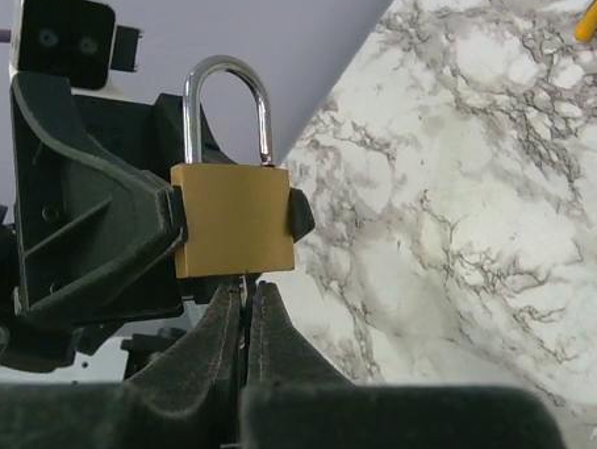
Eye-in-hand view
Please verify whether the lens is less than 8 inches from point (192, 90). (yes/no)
Yes.

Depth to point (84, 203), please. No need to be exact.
About 7 inches.

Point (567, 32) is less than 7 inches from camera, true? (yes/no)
No.

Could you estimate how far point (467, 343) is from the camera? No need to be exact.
About 16 inches.

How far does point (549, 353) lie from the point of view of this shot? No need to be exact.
About 14 inches.

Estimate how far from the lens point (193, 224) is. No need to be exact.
About 5 inches.

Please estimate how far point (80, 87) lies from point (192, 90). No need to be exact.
About 5 inches.

